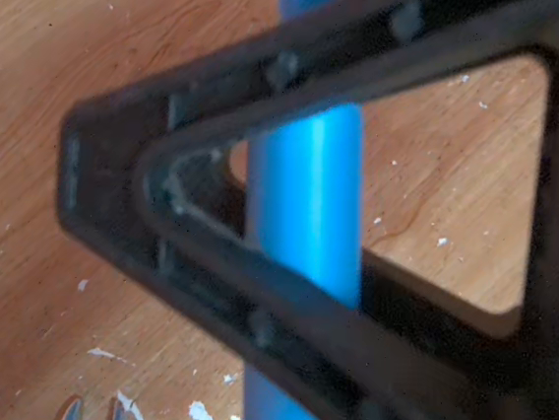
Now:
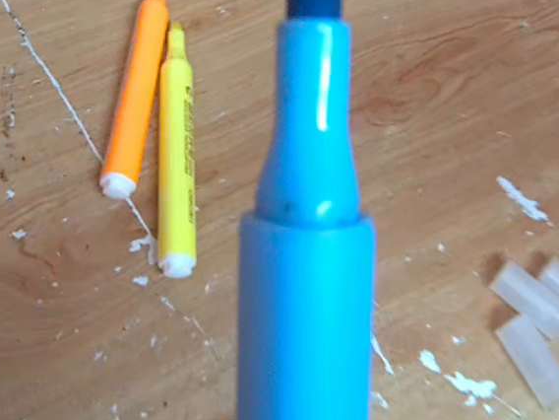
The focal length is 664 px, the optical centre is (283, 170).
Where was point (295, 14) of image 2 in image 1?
moved
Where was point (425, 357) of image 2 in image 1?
[195, 409]
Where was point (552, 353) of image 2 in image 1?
hidden
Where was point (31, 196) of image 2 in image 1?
out of view
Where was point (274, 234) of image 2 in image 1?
moved
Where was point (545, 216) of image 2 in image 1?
hidden
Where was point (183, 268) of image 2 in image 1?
out of view
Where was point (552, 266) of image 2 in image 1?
hidden
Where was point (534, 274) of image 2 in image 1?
hidden
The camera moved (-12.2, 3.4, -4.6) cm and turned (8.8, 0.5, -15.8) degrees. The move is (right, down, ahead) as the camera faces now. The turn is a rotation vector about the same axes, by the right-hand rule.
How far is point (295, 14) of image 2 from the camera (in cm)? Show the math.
Same point in image 1: it moved, so can't triangulate
Estimated depth ≈ 7.0 cm
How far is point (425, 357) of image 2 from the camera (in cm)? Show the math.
Same point in image 1: (195, 409)
Lens distortion: small, but non-square pixels can throw off triangulation
Estimated depth ≈ 28.0 cm
